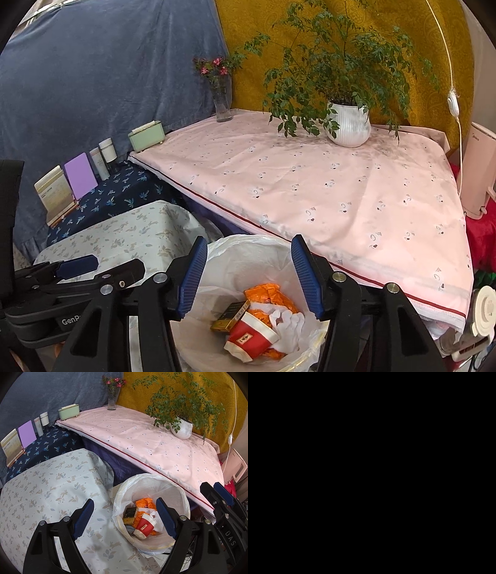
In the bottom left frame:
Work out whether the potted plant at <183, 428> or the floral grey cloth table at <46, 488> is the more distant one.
potted plant
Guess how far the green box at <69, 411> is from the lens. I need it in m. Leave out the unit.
0.594
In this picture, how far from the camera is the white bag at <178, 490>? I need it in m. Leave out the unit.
0.298
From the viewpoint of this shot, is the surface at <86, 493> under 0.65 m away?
Yes
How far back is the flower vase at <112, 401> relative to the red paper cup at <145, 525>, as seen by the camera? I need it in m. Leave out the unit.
0.498
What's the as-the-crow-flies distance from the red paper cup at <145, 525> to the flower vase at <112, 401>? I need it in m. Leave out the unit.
1.093
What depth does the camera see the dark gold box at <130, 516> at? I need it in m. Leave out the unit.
0.362
